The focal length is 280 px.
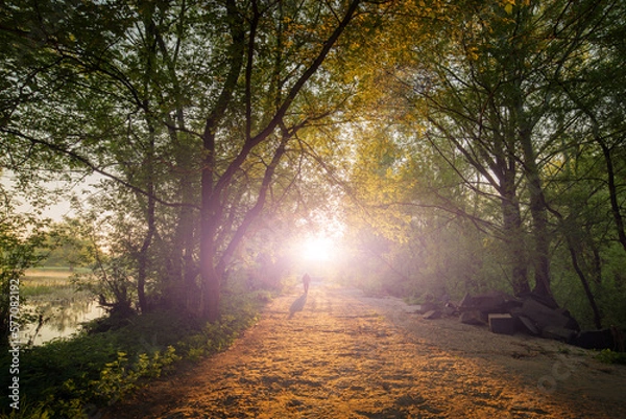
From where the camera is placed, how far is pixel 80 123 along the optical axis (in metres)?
7.88

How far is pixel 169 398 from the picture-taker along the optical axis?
178 inches

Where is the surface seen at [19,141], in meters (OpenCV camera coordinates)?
(-8.09, -1.87, 7.72)

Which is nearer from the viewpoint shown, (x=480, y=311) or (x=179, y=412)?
(x=179, y=412)

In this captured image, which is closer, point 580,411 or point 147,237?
point 580,411

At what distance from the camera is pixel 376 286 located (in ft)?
89.4

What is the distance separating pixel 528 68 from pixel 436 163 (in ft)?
30.8

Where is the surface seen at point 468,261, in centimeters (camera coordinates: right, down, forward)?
(986, 330, 1772)

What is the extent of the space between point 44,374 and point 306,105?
8857mm

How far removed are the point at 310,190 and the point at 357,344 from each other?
6421 millimetres

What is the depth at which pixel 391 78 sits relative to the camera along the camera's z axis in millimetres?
10758

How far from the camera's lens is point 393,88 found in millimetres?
11086

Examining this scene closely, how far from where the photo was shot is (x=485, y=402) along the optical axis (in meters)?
4.14

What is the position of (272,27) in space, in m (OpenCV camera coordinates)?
(-0.91, -4.12, 6.36)

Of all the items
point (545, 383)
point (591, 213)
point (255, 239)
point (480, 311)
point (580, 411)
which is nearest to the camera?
point (580, 411)

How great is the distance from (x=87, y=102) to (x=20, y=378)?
264 inches

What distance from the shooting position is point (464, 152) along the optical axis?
13344 millimetres

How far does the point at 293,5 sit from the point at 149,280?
11196mm

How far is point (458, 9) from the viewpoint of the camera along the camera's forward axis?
595 cm

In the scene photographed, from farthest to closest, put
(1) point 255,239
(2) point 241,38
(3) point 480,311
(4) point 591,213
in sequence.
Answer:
(1) point 255,239 > (3) point 480,311 > (4) point 591,213 > (2) point 241,38

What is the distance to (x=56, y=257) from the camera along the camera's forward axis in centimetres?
1219

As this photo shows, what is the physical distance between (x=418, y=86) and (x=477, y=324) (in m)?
9.74

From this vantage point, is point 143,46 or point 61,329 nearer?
point 143,46
